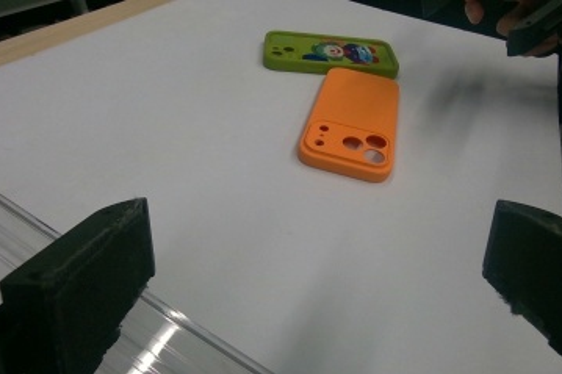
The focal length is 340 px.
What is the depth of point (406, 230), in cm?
22.6
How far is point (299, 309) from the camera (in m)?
0.181
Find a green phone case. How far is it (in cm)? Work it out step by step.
Location: (306, 52)
Edges: (263, 49), (396, 60)
Size in the image = sqrt((396 - 263)^2 + (60 - 49)^2) = 133 px
Real size ≈ 14.8 cm
Depth = focal length * real size / size in the image = 340 * 14.8 / 133 = 37.8 cm
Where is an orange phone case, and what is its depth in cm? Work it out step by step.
Location: (349, 136)
Edges: (312, 113), (395, 134)
Size in the image = sqrt((395 - 312)^2 + (134 - 113)^2) = 86 px
Real size ≈ 7.1 cm
Depth = focal length * real size / size in the image = 340 * 7.1 / 86 = 28.1 cm
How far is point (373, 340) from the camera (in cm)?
17.4
